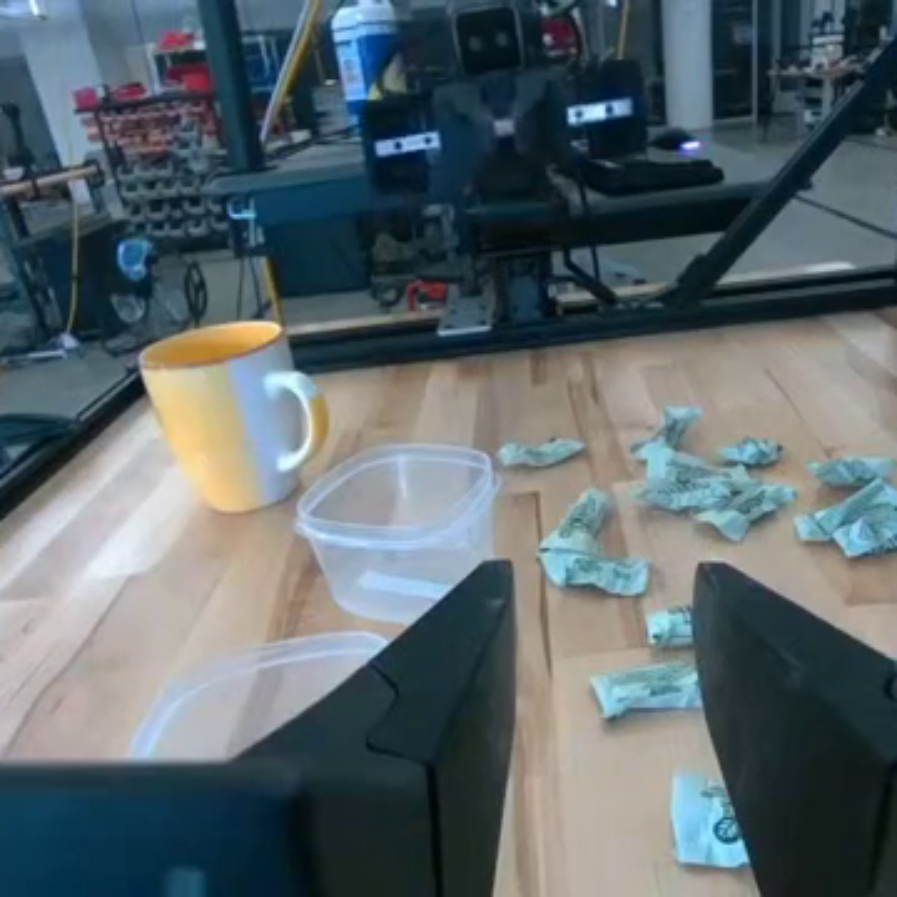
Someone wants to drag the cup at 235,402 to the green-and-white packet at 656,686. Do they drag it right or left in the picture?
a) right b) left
a)
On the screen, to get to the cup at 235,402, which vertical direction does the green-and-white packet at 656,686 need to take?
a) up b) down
a)
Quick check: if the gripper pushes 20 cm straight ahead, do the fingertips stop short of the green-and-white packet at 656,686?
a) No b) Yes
a)
